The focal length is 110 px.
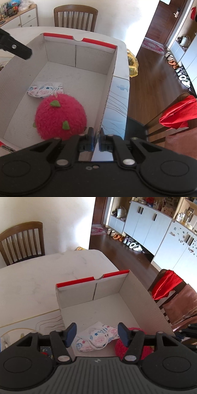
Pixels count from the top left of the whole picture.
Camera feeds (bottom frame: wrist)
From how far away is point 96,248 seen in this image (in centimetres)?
196.0

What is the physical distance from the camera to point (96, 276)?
0.431m

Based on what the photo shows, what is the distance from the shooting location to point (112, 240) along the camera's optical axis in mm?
2280

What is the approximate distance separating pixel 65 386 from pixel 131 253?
231.4 cm

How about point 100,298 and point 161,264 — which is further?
point 161,264

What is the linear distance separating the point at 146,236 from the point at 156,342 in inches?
88.96

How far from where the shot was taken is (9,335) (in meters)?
0.244

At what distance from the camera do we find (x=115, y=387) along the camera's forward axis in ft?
0.123

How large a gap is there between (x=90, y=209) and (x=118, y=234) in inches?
63.35

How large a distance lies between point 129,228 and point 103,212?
38.91 inches

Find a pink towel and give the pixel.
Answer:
(189, 306)

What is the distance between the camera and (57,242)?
1.090m

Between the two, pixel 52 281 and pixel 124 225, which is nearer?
pixel 52 281

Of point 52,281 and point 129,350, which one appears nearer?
point 129,350

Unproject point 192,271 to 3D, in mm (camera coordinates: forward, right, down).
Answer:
(1234, 1401, -368)

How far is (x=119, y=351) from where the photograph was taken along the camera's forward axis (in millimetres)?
240

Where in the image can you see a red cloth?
(166, 283)

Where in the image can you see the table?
[22,288]

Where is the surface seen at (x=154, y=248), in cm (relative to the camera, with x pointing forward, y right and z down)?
(177.8, 102.1, -85.7)

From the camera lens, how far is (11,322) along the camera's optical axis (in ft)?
0.877

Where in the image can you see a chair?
[21,240]
